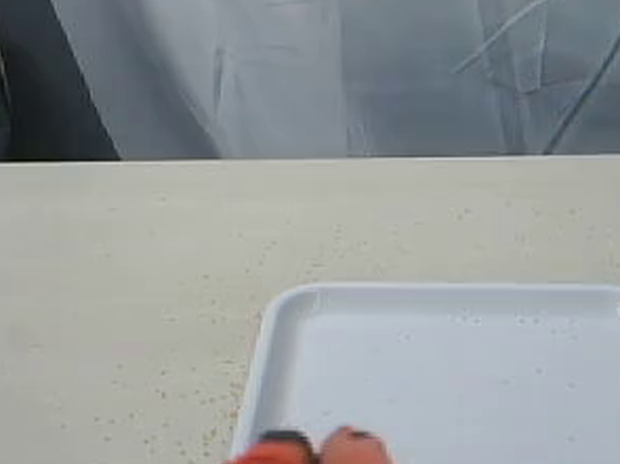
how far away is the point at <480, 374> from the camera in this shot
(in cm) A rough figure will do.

49 centimeters

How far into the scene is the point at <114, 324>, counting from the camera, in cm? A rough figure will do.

55 centimeters

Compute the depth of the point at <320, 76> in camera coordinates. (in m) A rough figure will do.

0.86 meters

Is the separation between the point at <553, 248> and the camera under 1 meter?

Yes

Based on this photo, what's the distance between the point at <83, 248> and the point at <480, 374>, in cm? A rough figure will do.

27 centimeters

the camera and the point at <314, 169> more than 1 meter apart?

No

